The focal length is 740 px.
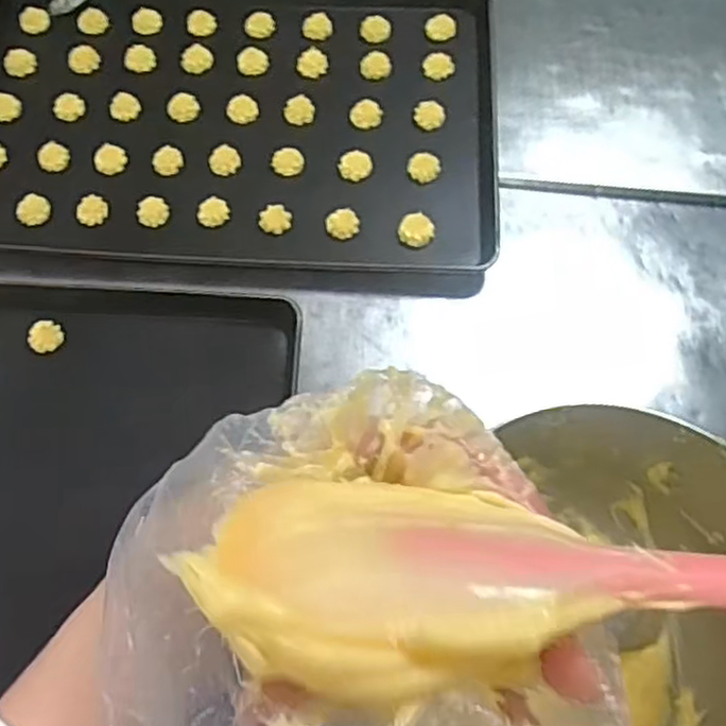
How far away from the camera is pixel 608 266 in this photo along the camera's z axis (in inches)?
30.22

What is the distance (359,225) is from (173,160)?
220 millimetres

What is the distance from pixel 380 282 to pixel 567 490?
0.284m

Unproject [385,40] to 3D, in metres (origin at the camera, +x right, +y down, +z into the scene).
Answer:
(0.026, -0.379, 0.875)

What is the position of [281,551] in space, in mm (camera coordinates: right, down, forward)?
(-20, 47, 184)

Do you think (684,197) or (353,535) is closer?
(353,535)

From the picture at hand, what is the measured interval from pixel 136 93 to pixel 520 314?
50.2 cm

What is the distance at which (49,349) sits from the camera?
696mm

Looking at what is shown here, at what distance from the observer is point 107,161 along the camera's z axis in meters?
0.787

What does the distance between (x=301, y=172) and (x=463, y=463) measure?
63.0cm

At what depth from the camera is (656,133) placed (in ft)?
2.703

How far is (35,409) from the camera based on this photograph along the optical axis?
68.5 centimetres

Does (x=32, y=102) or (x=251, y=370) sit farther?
(x=32, y=102)

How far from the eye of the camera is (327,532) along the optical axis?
0.194 metres

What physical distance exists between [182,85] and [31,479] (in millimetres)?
477

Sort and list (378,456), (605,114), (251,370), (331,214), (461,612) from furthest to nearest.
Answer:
(605,114), (331,214), (251,370), (378,456), (461,612)

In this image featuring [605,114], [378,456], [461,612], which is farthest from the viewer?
[605,114]

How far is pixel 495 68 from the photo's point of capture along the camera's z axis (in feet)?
2.731

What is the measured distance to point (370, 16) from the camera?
34.71 inches

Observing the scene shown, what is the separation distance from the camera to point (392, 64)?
85.6 cm

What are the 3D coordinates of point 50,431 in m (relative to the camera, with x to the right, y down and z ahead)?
(-0.298, 0.065, 0.684)

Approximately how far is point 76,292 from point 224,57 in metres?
0.343

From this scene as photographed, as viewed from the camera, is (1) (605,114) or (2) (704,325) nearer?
(2) (704,325)
